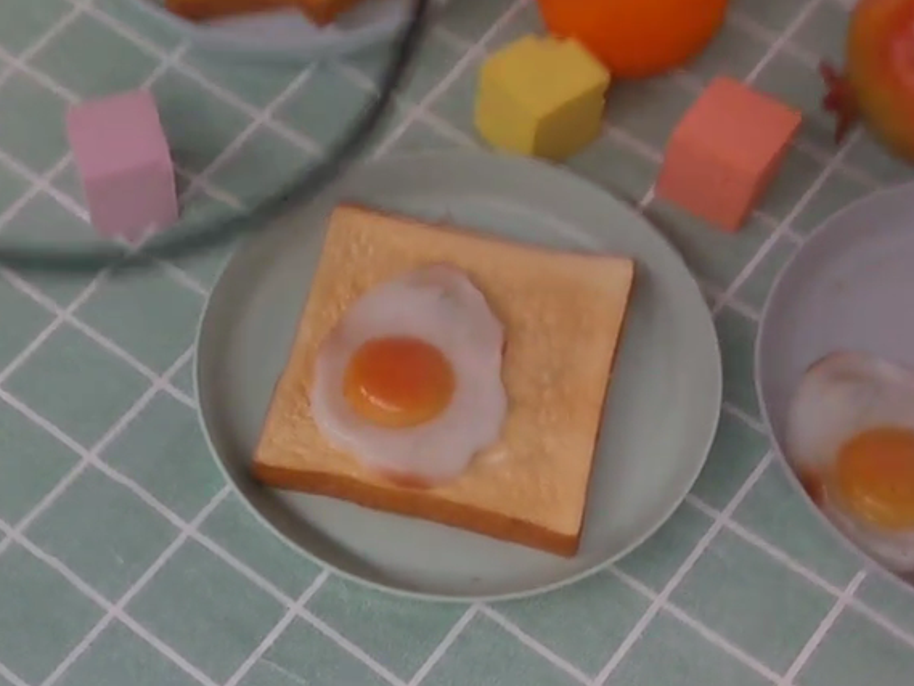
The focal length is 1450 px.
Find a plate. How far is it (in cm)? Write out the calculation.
Position in the image: (514, 198)
Edge pixels: (260, 517), (665, 241)
Size in pixels = sqrt((665 - 260)**2 + (517 - 241)**2) = 490 px
Actual size ~ 18.4 cm
Depth = focal length * actual size / size in pixels = 1450 * 18.4 / 490 = 54.4 cm
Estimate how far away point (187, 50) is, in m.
0.610
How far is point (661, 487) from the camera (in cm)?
51.0
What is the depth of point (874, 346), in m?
0.540
